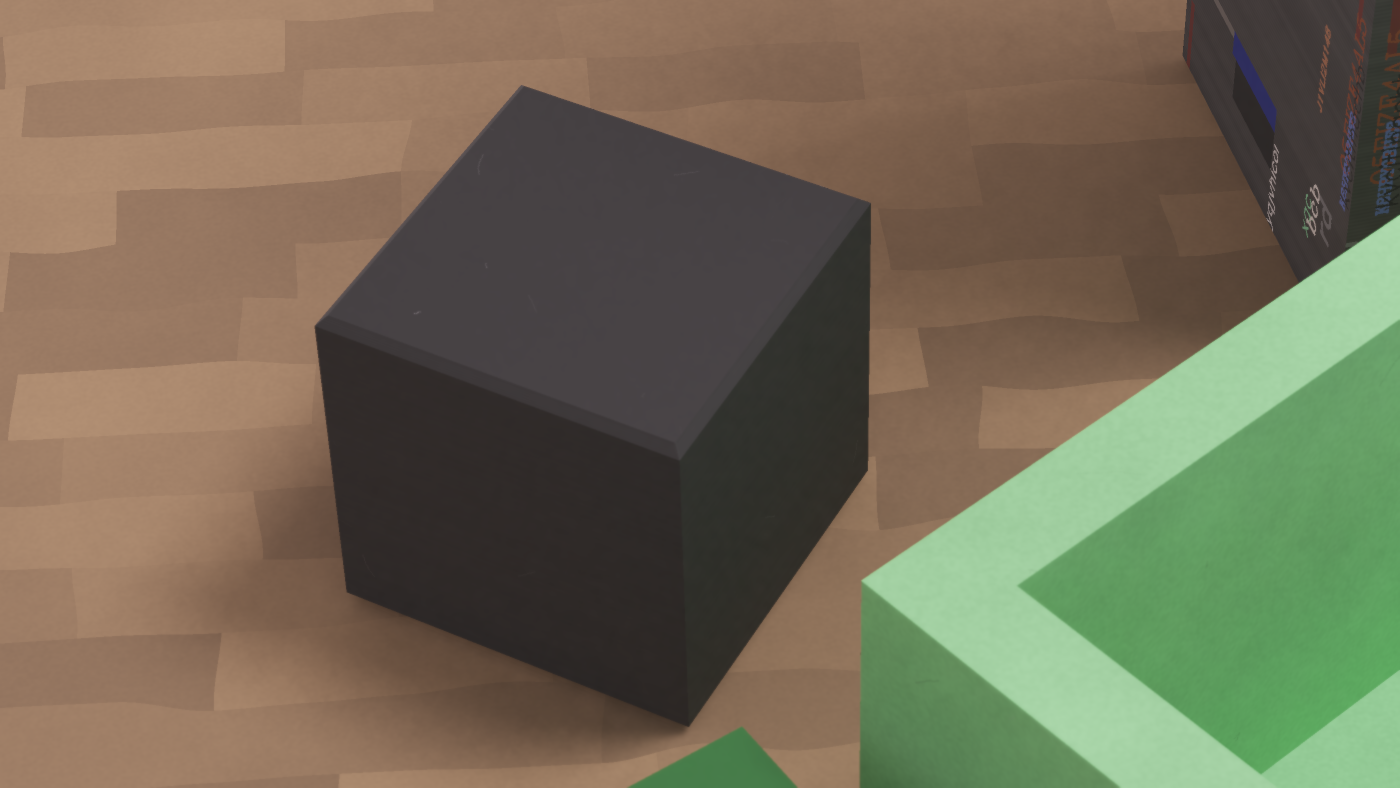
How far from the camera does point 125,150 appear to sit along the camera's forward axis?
2.079 ft

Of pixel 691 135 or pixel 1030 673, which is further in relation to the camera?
pixel 691 135

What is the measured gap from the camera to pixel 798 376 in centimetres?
54.0

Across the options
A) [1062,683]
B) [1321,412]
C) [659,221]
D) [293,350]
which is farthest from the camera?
[293,350]

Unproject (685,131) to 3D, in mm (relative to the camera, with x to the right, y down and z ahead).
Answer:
(-2, -41, 634)

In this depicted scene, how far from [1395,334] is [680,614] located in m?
0.101

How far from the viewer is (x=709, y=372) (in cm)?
51.9

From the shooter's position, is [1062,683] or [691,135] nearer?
[1062,683]

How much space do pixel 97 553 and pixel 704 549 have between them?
96 mm

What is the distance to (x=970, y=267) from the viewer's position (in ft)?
2.004

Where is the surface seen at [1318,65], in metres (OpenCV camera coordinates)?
(0.087, -0.046, 0.578)

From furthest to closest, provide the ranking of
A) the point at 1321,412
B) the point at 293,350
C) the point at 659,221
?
the point at 293,350 → the point at 659,221 → the point at 1321,412

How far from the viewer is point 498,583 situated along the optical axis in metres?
0.546

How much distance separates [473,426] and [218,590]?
6.0 cm

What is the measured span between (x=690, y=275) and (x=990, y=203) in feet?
0.329

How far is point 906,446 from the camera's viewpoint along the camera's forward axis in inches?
23.01

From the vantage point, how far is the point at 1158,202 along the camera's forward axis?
0.620 meters

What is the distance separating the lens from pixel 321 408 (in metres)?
0.592

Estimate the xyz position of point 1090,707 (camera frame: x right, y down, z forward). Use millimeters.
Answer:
(43, 35, 450)

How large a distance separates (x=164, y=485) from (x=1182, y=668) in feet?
0.519

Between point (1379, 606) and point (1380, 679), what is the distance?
1.7cm

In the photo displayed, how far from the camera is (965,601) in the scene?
462 mm

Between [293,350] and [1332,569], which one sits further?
[293,350]
